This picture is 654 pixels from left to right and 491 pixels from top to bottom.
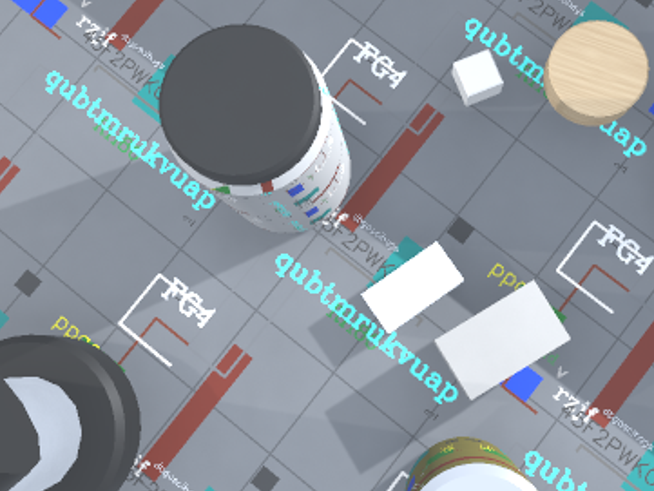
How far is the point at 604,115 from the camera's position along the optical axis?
1.570ft

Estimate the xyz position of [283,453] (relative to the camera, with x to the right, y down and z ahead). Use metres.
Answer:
(-0.024, 0.117, 0.497)

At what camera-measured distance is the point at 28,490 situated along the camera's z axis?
16.98 inches

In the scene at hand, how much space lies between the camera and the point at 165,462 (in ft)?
1.651

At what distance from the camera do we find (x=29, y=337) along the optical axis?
1.593ft

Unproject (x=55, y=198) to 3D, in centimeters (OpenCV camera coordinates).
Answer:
(-16.0, -2.8, 52.8)

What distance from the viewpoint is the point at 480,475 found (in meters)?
0.367

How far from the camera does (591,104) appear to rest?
479 mm

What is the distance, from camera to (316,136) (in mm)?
375

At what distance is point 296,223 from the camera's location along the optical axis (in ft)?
1.559
